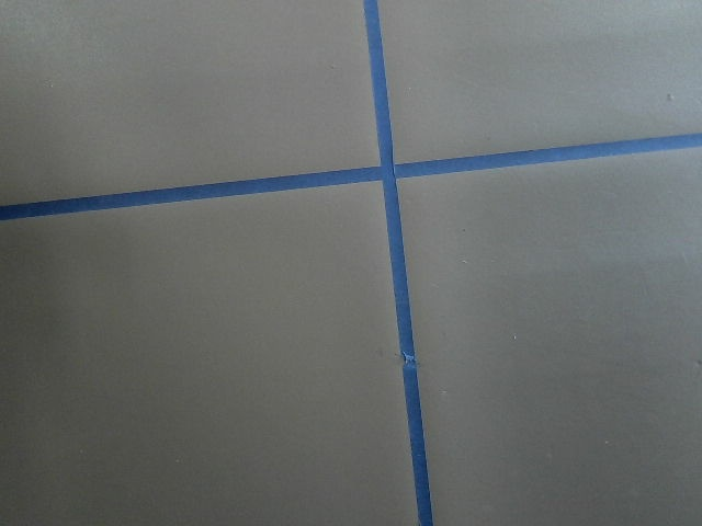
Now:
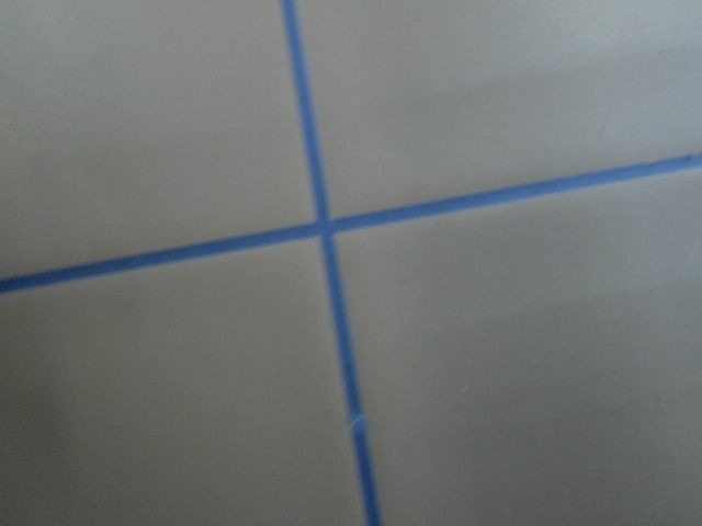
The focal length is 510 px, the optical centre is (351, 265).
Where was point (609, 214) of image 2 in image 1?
[668, 178]
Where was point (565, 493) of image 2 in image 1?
[602, 444]
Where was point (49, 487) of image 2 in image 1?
[108, 401]
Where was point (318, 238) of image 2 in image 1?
[382, 181]
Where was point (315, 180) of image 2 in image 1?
[383, 123]
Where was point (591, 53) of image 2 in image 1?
[664, 17]
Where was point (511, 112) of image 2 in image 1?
[581, 70]
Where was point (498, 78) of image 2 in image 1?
[571, 35]
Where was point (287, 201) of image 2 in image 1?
[355, 142]
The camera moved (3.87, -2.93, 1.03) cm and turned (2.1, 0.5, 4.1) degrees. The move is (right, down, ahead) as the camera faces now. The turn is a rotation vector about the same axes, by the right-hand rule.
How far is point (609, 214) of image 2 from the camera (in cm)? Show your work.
Match in image 1: (668, 178)
Lens distortion: small
With the camera's turn undone = (668, 178) rotated by (-2.1, -0.5, -4.1) degrees = (654, 176)
Disparity in x = 654 − 609 = 45 px
Pixels from centre = 654 − 351 = 303 px
Depth = (focal length × move right − pixels from centre × move ahead) ÷ disparity = (510 × 3.87 − 303 × 1.03) ÷ 45 = (1973.7 − 312.09) ÷ 45 = 1661.61 ÷ 45 = 36.9 cm
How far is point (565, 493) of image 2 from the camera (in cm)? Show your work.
Match in image 1: (602, 444)
Lens distortion: small
With the camera's turn undone = (602, 444) rotated by (-2.1, -0.5, -4.1) degrees = (613, 446)
Disparity in x = 613 − 565 = 48 px
Pixels from centre = 613 − 351 = 262 px
Depth = (focal length × move right − pixels from centre × move ahead) ÷ disparity = (510 × 3.87 − 262 × 1.03) ÷ 48 = (1973.7 − 269.86) ÷ 48 = 1703.84 ÷ 48 = 35.5 cm
